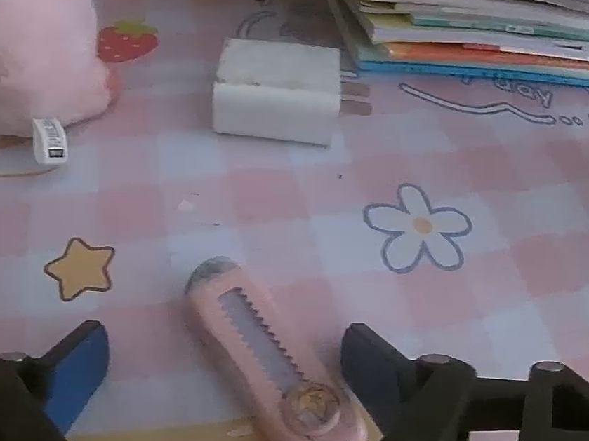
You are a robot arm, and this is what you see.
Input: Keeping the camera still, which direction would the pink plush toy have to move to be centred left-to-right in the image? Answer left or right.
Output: Right
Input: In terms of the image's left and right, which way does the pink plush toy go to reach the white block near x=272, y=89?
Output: Right
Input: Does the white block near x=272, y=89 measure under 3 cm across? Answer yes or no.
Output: No
